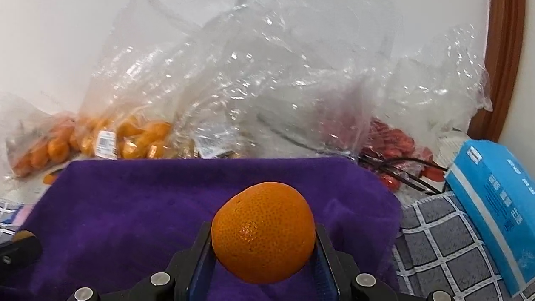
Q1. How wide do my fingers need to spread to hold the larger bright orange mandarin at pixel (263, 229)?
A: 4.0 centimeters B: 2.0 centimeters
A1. A

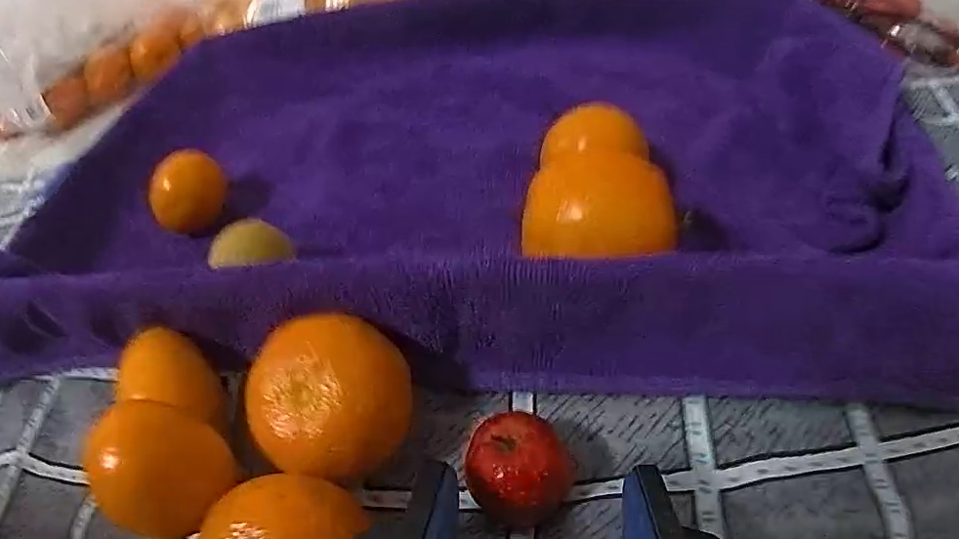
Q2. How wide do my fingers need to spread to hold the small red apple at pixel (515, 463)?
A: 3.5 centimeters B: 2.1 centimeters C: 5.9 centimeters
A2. B

